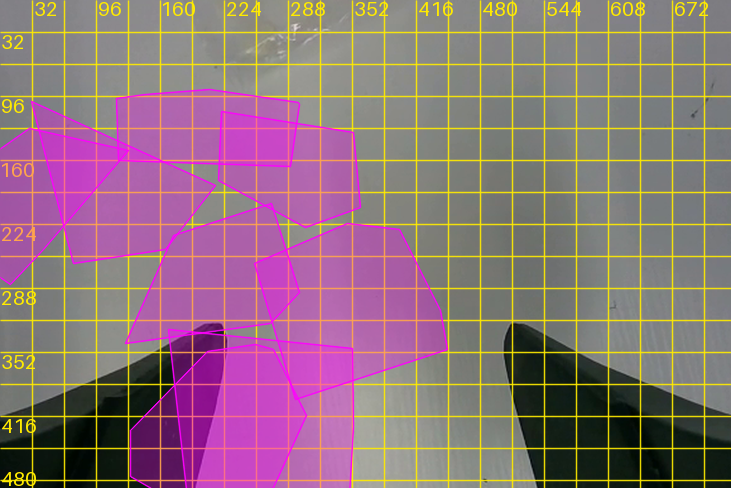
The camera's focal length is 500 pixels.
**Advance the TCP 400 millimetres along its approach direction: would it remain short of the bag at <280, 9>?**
no

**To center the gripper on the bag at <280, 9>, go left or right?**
left

